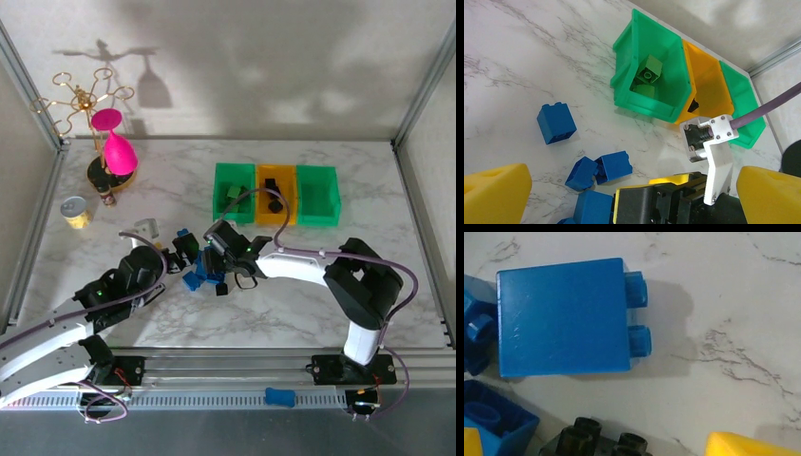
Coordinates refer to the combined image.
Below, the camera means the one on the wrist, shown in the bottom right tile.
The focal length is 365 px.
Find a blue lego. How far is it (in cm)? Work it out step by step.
Location: (565, 317)
Edges: (498, 320), (627, 314)
Span in the image = √((627 - 498)² + (320 - 314)²) = 129 px
Actual span ≈ 3.8 cm
Depth = focal length × actual span / span in the image = 365 × 3.8 / 129 = 10.8 cm
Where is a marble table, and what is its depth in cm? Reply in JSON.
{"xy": [757, 270], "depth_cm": 12.2}
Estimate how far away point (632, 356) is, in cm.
10.3
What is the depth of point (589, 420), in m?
0.126
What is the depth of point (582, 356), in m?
0.101
